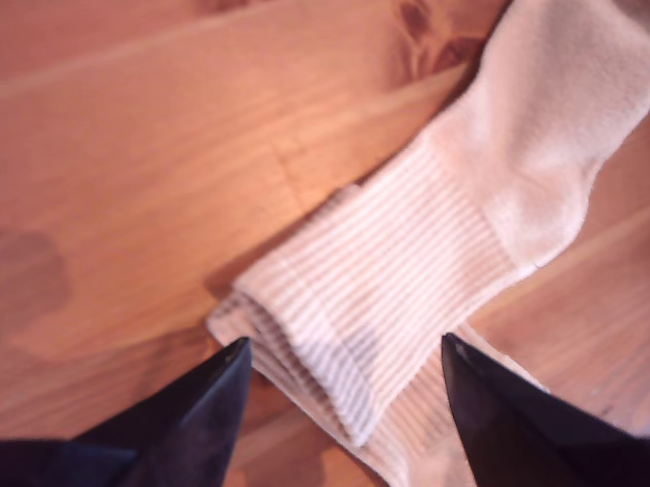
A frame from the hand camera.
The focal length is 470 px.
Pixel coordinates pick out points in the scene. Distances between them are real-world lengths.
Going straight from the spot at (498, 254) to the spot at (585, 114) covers 3 inches.
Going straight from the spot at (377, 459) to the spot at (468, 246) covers 3 inches.
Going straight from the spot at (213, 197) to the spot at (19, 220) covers 2 inches.
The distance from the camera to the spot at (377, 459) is 7 inches.
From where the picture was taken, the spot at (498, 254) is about 7 inches away.
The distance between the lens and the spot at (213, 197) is 6 inches.
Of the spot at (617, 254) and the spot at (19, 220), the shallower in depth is the spot at (19, 220).
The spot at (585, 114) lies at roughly 7 inches from the camera.
